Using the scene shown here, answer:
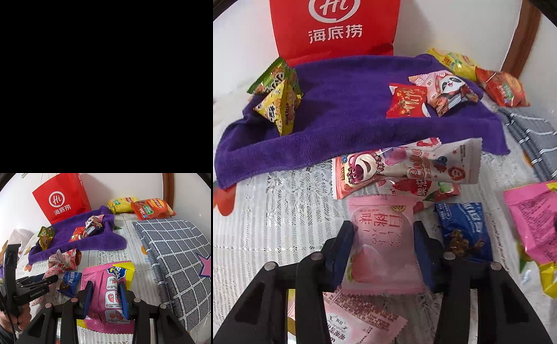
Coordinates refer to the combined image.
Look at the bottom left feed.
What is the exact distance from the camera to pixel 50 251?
0.247 meters

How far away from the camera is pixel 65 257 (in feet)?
0.757

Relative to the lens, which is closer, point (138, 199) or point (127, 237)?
point (127, 237)

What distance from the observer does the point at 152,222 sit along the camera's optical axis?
234 millimetres

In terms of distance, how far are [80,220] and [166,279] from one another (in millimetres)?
391

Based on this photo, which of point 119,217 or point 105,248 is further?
point 119,217

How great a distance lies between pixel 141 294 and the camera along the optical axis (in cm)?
15.0

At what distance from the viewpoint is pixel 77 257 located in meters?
0.239

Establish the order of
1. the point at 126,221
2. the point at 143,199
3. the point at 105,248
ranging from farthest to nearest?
the point at 143,199 > the point at 126,221 > the point at 105,248

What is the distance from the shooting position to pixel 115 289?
0.098m

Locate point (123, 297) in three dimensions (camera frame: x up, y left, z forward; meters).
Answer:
(-0.041, -0.019, 0.086)

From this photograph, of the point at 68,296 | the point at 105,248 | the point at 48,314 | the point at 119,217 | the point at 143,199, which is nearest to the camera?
the point at 48,314

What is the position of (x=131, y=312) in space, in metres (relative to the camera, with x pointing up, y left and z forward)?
(-0.046, -0.022, 0.063)

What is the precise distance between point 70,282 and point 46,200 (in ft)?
1.293

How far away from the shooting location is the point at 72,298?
7.6cm

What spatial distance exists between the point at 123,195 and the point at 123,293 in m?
0.503

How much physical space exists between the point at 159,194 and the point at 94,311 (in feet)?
2.087

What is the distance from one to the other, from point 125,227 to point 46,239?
1.015 ft

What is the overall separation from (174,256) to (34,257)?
0.439m

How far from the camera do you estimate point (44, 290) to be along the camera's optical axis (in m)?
0.131

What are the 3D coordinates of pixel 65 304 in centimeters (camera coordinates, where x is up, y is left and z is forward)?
(-4.1, 3.6, 6.5)

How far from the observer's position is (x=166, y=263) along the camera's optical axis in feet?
0.463

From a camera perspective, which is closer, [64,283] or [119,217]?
[64,283]
